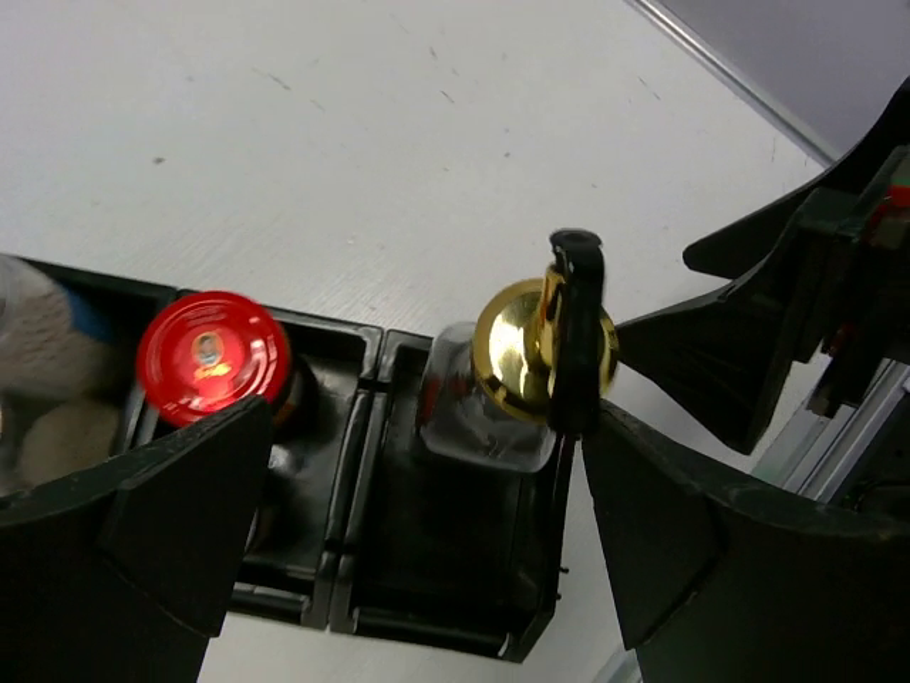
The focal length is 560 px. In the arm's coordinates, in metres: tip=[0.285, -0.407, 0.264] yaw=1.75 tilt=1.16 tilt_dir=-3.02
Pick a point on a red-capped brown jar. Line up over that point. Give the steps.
Red-capped brown jar: pixel (215, 357)
Where the gripper would land: (395, 466)
Error right in the picture ≈ -0.087 m
Error up in the picture ≈ 0.039 m
Picture right, in the arm's axes = (cos(yaw), sin(yaw)) = (cos(1.75), sin(1.75)) = (-0.178, 0.984)
Picture up, in the arm's axes = (-sin(yaw), cos(yaw)) = (-0.984, -0.178)
Move = error right × picture right + error up × picture up = -0.087 × (-0.178, 0.984) + 0.039 × (-0.984, -0.178) = (-0.023, -0.093) m
Target = tip + move = (0.285, -0.407) + (-0.023, -0.093) = (0.262, -0.500) m
Length of the move = √((-0.023)² + (-0.093)²) = 0.096 m
Lined up before the move (within 0.02 m)? 0.096 ≥ 0.02, so no
